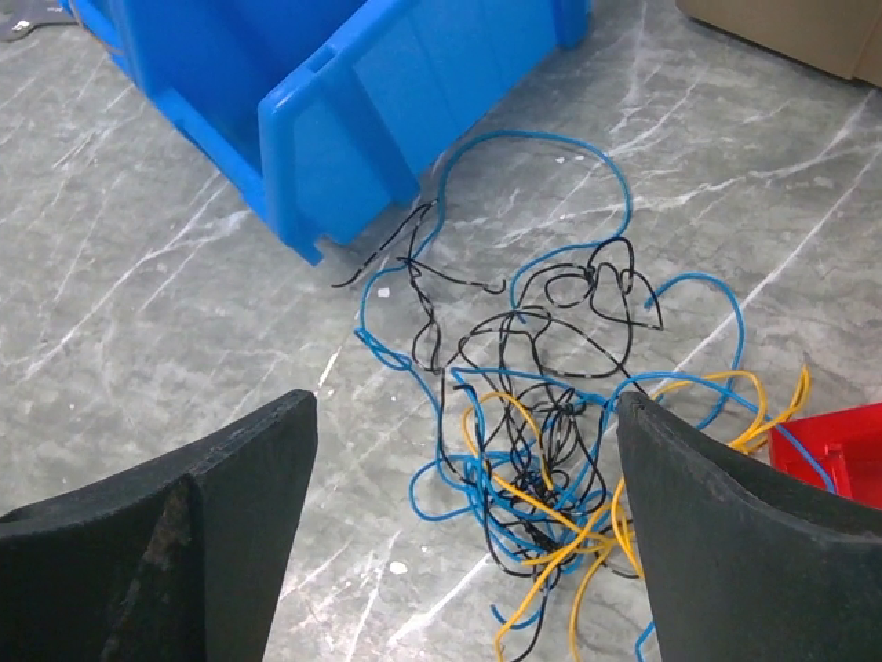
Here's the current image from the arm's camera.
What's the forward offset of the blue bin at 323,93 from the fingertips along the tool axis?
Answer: 152 millimeters
